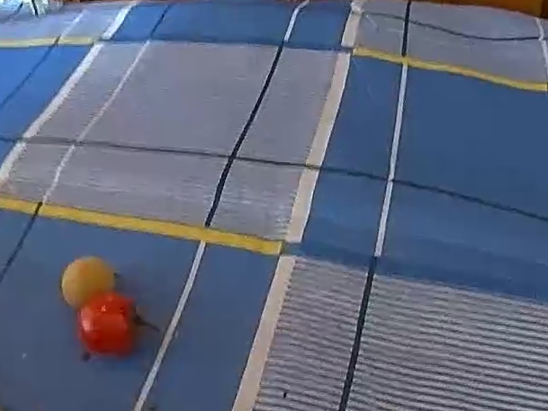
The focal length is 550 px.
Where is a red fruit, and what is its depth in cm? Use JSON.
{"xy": [109, 321], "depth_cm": 21.6}
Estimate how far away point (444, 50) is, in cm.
30.5
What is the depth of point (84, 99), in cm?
32.7
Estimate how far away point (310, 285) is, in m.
0.230
